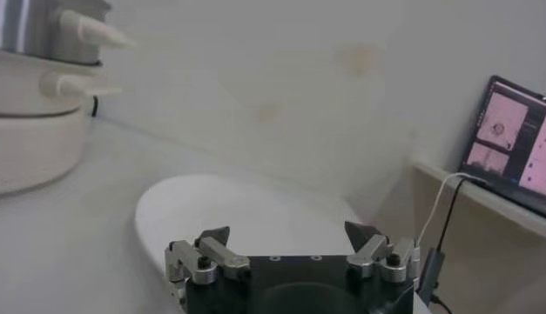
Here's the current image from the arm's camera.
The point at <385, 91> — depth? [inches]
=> around 27.2 inches
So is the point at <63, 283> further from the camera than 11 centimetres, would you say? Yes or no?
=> yes
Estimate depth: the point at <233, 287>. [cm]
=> around 13.9 centimetres
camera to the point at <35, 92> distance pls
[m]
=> around 0.277 metres
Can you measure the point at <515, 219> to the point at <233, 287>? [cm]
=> around 50.4 centimetres
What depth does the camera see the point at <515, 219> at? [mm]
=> around 442 millimetres
